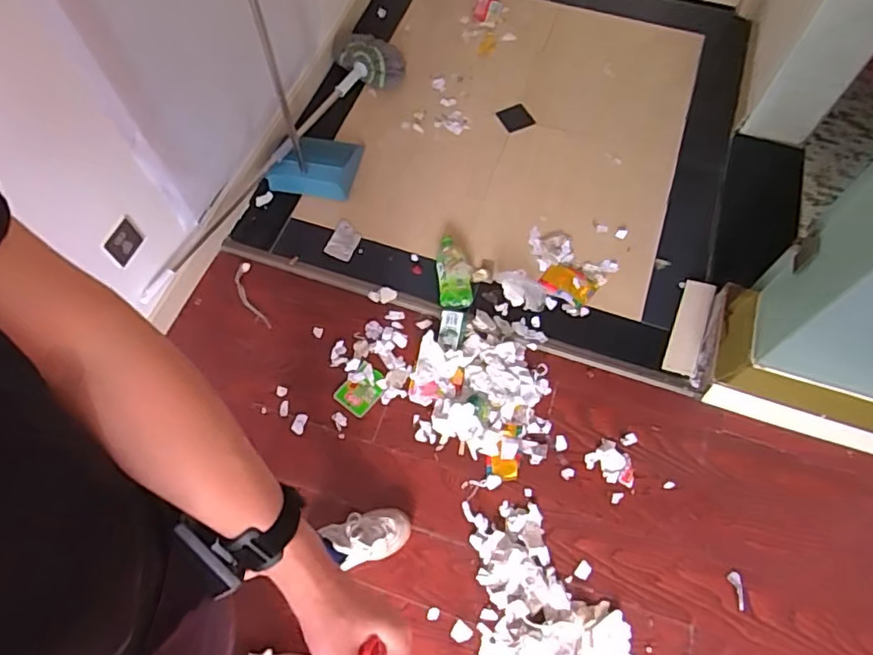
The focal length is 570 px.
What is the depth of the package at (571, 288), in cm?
154.5
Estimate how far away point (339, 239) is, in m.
1.66
